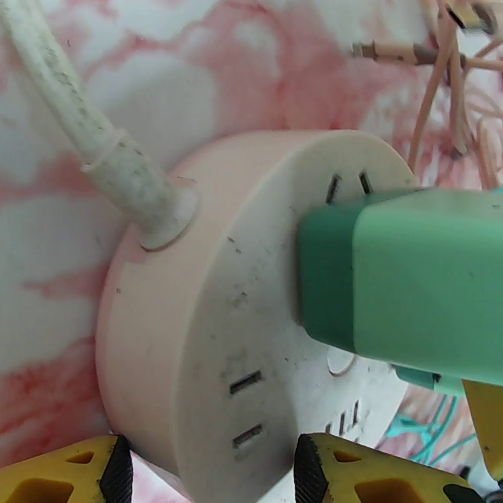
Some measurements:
Q: Where is the green plug at column 426, row 292 left-right relative to the gripper fingers, and how far? [cm] Round it. Say it as you would aloud.
A: four centimetres right
Q: How far are the fingers' ends from the round pink socket at column 171, row 318? [cm] Round it. Say it as you would aloud.
A: four centimetres
Q: How much do I need to move up or down, in my own frame, to center the gripper on the green plug at column 426, row 292? [cm] Round it. Say it as you would aloud.
A: four centimetres up
